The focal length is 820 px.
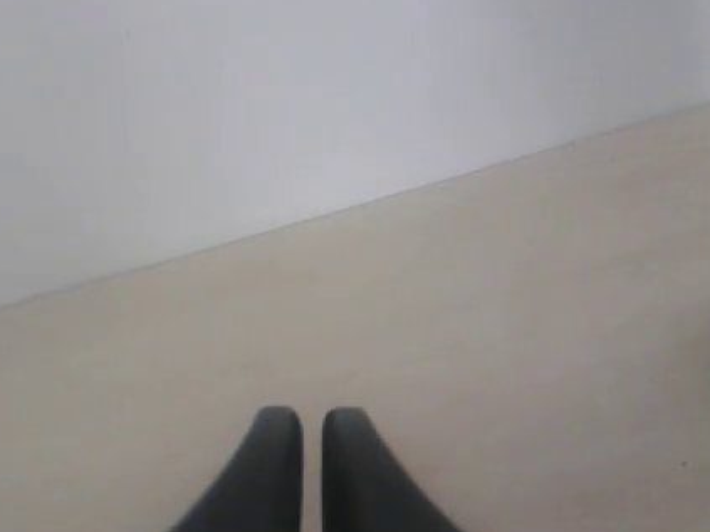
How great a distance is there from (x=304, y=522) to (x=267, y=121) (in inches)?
22.47

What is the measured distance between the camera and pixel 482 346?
0.48 metres

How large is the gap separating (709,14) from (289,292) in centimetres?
38.7

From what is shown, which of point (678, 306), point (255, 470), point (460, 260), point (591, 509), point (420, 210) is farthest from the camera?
point (420, 210)

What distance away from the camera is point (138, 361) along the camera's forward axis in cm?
57.1

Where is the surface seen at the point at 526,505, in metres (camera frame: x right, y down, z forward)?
(0.076, 0.107, 0.371)

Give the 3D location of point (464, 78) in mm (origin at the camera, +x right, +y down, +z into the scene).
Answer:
(85, -147, 655)

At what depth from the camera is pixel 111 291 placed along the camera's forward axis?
0.69m

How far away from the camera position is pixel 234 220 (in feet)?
2.26

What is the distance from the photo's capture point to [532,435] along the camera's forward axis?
1.338 feet

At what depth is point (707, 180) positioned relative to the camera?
588mm

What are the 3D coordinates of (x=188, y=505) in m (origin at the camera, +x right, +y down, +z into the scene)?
(-0.086, 0.125, 0.424)

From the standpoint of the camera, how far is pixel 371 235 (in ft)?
2.13

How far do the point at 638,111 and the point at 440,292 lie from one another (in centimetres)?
26.8

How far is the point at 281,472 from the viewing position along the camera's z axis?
93 millimetres

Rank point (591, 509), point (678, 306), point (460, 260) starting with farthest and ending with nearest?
1. point (460, 260)
2. point (678, 306)
3. point (591, 509)

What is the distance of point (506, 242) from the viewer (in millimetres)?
583

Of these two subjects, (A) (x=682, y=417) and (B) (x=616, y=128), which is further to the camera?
(B) (x=616, y=128)

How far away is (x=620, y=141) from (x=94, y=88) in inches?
16.35

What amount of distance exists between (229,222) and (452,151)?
0.20m

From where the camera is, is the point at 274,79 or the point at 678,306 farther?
the point at 274,79

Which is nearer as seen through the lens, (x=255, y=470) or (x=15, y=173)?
(x=255, y=470)

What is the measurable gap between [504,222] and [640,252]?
111mm
